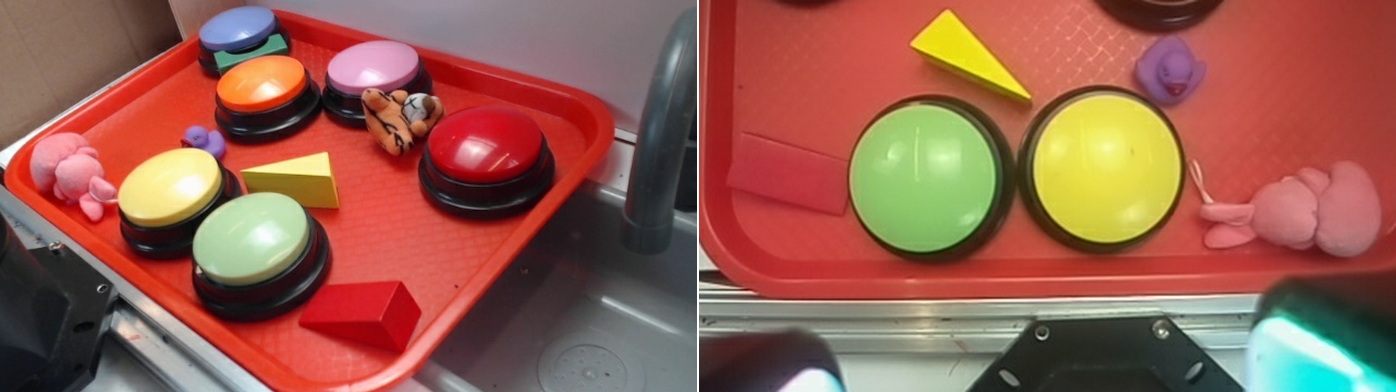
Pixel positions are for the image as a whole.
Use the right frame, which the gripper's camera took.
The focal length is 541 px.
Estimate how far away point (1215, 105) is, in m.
0.292
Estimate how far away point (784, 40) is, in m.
0.288
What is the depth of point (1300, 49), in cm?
29.5
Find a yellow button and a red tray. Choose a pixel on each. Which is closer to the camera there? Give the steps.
Yellow button: at (1103, 165), depth ~ 25.4 cm
Red tray: at (1344, 35), depth ~ 29.7 cm
Depths: 25.4 < 29.7
Closer: yellow button
